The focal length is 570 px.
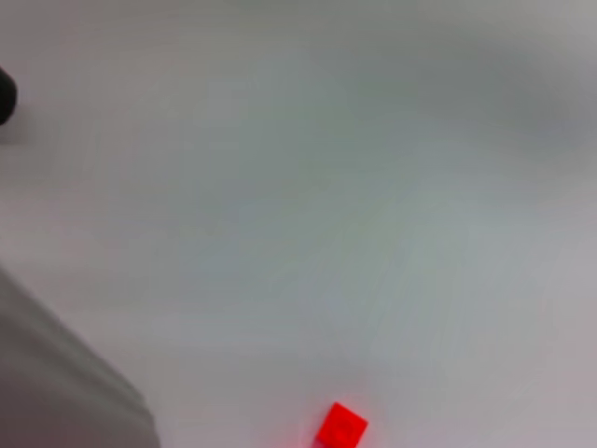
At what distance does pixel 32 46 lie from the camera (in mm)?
302

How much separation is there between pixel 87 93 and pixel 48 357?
0.438 feet

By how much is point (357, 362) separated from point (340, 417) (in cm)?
2.6

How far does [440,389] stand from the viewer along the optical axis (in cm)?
24.2

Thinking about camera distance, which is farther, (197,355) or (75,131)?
(75,131)

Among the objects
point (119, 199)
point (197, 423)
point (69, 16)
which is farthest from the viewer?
point (69, 16)

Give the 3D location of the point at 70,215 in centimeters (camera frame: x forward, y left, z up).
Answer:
(26.7, 10.3, 0.6)

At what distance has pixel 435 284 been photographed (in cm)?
25.9

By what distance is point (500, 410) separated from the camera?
9.42 inches

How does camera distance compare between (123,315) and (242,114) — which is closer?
(123,315)

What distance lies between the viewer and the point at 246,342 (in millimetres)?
247

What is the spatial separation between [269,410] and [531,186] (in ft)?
0.541

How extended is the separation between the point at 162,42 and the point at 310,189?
0.116 m

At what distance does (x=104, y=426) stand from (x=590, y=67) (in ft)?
0.984

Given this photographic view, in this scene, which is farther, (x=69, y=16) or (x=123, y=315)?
(x=69, y=16)

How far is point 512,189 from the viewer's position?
0.917ft

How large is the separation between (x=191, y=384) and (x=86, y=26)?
19.9 cm

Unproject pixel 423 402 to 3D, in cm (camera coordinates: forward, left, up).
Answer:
(24.0, -5.5, -7.3)

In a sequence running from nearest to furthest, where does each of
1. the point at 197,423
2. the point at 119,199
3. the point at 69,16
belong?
the point at 197,423 < the point at 119,199 < the point at 69,16

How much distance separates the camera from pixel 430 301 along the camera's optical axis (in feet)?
0.840

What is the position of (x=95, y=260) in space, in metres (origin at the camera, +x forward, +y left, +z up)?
(0.259, 0.089, -0.015)

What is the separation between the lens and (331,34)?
1.025ft

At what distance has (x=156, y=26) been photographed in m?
0.310
